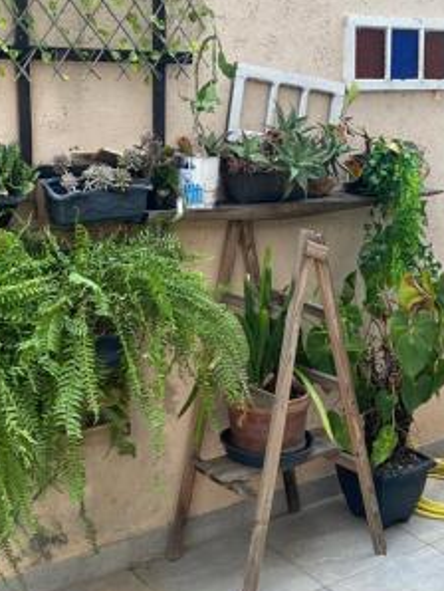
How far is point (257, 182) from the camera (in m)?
2.28
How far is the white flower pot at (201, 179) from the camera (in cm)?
220.3
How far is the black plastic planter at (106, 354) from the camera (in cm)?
190.5
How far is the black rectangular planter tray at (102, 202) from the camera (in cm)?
198.3
